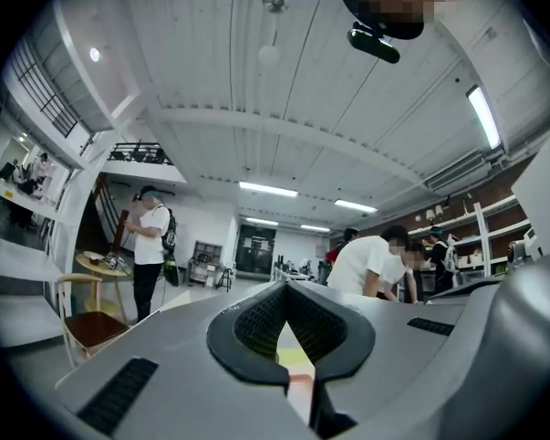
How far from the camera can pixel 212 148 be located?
233.7 cm

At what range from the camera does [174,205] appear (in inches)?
159.85

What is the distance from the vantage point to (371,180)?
8.379 ft

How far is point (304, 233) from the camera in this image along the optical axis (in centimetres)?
559.5

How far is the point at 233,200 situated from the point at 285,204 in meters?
1.759

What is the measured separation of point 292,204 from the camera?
171.73 inches

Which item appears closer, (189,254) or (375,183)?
(375,183)

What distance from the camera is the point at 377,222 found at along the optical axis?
414.7 cm

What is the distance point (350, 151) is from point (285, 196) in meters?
2.350

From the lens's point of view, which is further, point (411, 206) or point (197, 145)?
point (411, 206)

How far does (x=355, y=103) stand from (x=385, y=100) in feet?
1.286

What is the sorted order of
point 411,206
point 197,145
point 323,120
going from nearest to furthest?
point 323,120, point 197,145, point 411,206

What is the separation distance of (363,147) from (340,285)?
6.741 ft

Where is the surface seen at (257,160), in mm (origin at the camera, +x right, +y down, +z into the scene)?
(-304, -1019, 2228)

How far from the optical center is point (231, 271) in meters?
4.173

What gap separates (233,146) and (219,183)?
1559 millimetres

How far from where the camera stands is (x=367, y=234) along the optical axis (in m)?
4.595

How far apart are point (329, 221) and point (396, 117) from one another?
14.936 feet

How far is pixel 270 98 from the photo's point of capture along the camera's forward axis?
1.362 m

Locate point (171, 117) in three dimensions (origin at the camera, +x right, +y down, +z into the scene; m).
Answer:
(-1.567, -1.487, 1.474)

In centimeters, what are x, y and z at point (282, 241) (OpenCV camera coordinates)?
(28.2, 84.2, 534.4)

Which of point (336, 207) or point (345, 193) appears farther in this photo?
point (336, 207)

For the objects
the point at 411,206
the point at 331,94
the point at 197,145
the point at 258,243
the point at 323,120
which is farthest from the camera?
the point at 258,243
